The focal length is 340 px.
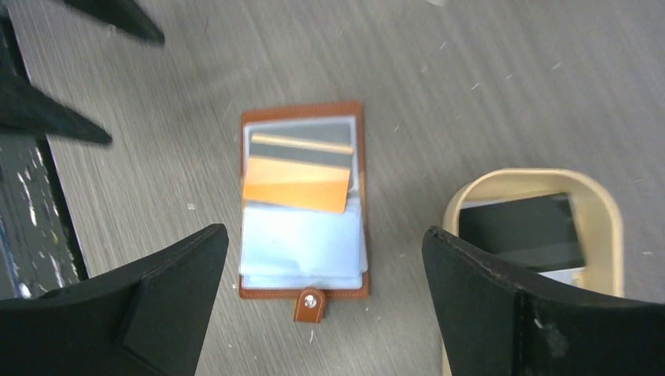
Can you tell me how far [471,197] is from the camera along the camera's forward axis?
0.251 m

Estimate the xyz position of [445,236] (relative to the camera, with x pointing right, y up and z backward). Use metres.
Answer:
(0.043, -0.017, -0.125)

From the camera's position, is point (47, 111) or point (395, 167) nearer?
point (47, 111)

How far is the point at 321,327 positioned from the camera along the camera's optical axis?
27.4 centimetres

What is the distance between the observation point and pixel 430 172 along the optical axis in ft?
0.887

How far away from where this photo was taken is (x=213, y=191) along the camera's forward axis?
29.4 centimetres

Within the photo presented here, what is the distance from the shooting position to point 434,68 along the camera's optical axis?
27.5cm

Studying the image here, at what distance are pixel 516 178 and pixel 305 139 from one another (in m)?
0.157

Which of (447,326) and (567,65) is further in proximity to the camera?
(567,65)

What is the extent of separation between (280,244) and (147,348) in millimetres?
186

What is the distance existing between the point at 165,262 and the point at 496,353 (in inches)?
3.69

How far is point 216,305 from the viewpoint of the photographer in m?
0.287

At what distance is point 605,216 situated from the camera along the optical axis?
213 mm

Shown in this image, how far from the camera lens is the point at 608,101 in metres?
0.256

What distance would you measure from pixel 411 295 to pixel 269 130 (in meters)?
0.175

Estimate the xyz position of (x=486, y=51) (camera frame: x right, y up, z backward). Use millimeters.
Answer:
(127, 113, -271)

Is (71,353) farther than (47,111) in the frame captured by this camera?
No
